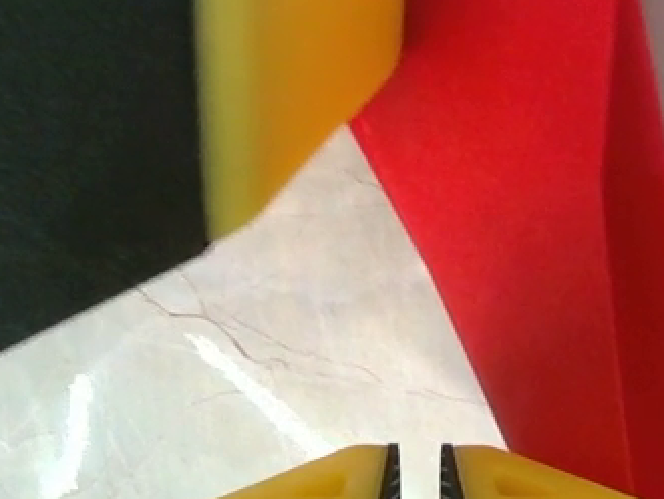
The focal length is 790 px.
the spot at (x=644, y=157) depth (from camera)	8.6 centimeters
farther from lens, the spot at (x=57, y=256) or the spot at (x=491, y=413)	the spot at (x=491, y=413)
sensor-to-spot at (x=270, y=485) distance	8.1 centimeters
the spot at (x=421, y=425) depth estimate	11.8 centimeters
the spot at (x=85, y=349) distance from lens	17.1 centimeters
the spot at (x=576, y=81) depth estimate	8.8 centimeters
